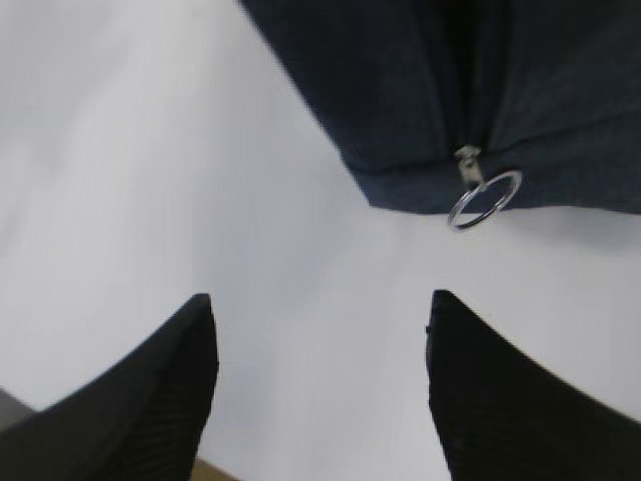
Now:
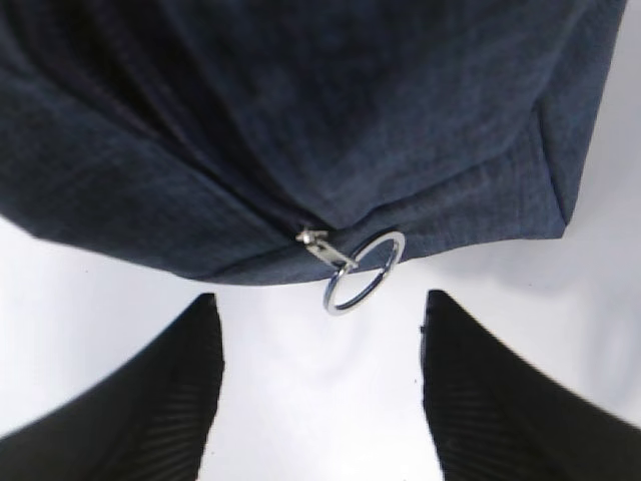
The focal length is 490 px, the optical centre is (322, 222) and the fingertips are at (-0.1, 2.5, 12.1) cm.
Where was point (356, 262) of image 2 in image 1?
[485, 187]
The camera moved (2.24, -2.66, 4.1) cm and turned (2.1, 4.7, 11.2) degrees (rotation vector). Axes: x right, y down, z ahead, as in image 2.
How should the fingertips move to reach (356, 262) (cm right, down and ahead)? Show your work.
In image 1: (485, 187)
Lens distortion: small
With the camera's turn undone = (485, 187) rotated by (-2.1, -4.7, -11.2) degrees = (433, 179)
Shift in y = 179 - 262 = -83 px
Pixels from centre = 179 - 222 = -43 px
Depth = (focal length * move down - pixels from centre * move ahead) / shift = (490 * (-2.66) - (-43) * 4.1) / (-83) = (-1303.4 - (-176.3)) / (-83) = -1127.1 / (-83) = 13.6 cm
Right of the camera = (x - centre x) * depth / focal length = (356 - 322) * 13.6 / 490 = 0.9 cm
Down from the camera = (y - centre y) * depth / focal length = (262 - 222) * 13.6 / 490 = 1.1 cm
From the fingertips = (right, down, depth) - fingertips = (0.9, 1.1, 13.6) - (-0.1, 2.5, 12.1) = (1.0, -1.4, 1.5) cm
Would closing now pinch that exact spot? no
